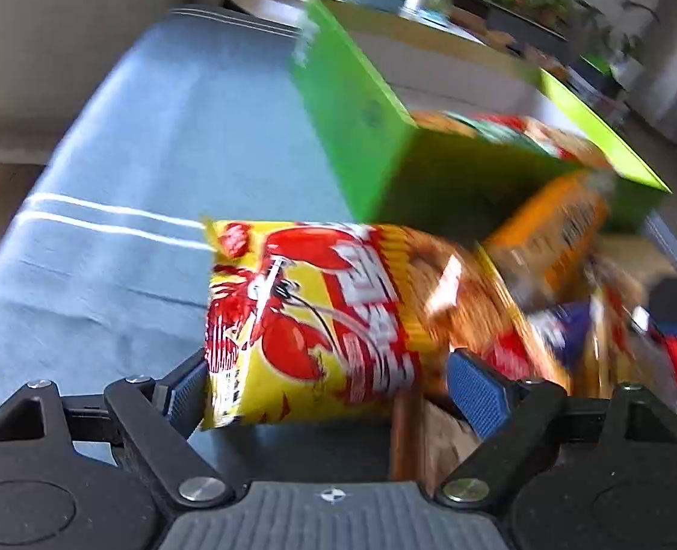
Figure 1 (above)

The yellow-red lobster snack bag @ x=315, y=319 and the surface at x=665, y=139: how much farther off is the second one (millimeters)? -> 3397 mm
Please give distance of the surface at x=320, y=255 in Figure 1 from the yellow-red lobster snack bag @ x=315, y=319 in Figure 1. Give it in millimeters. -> 25 mm
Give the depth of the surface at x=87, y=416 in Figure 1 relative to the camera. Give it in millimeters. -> 84 mm
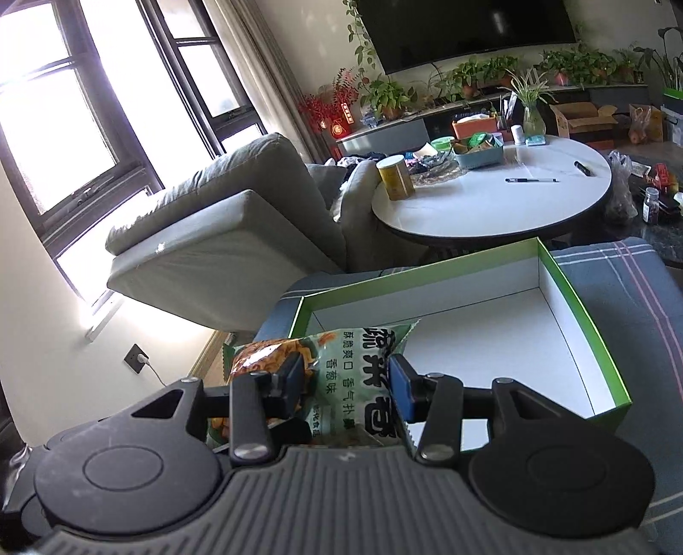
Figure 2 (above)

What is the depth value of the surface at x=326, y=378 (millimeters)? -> 126 mm
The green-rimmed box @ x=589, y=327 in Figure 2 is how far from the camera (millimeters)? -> 186 mm
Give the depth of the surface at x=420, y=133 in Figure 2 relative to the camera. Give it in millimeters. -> 2038 mm
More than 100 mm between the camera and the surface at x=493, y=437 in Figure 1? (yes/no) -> no
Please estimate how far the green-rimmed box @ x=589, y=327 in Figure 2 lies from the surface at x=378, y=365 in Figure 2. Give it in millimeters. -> 182 mm
